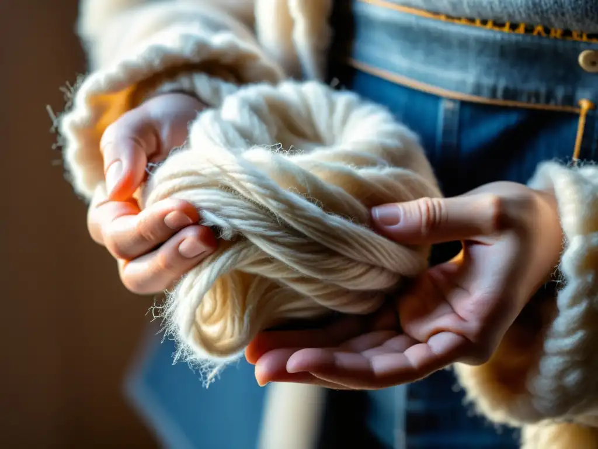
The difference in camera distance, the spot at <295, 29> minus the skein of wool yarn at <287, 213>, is 14cm.
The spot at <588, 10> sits 44cm from the camera.
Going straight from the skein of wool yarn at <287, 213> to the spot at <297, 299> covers 6cm.
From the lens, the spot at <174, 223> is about 40cm away.
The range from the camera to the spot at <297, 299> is 45cm.
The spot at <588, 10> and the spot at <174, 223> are 24cm apart.
